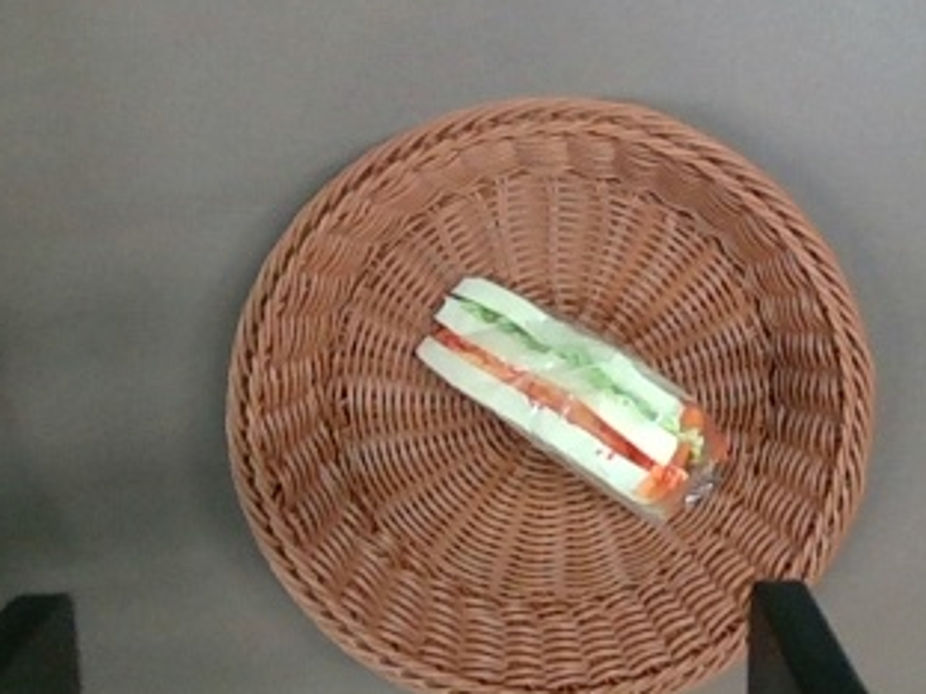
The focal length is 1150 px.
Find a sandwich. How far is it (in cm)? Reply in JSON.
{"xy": [574, 395], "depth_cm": 47.2}
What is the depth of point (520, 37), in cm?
55.0
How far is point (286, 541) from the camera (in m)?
0.524
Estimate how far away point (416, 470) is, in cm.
56.7
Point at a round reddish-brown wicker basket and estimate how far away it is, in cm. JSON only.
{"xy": [348, 502], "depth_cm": 56.1}
